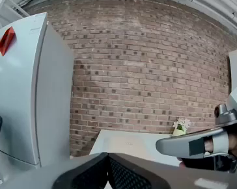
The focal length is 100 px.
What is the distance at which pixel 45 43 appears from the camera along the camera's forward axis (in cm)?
42.6

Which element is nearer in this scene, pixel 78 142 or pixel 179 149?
pixel 179 149

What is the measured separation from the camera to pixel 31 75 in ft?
1.158

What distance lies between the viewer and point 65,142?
2.461 feet

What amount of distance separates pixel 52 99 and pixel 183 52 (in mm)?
1371

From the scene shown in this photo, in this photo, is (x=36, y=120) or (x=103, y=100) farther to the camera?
(x=103, y=100)

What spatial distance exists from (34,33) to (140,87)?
0.919 metres

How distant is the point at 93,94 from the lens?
3.116 feet

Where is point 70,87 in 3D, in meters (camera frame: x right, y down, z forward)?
(-0.443, -0.074, 0.838)

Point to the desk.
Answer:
(120, 142)

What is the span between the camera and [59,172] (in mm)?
51

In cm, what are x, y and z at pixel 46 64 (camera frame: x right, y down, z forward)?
(-40.3, -18.3, 46.8)

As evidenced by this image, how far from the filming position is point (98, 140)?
26.66 inches

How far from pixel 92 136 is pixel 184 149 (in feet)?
3.200

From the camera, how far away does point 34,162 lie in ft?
1.098

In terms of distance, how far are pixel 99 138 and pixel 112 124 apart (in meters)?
0.258

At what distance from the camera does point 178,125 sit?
864 millimetres

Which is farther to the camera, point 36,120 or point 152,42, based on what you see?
point 152,42
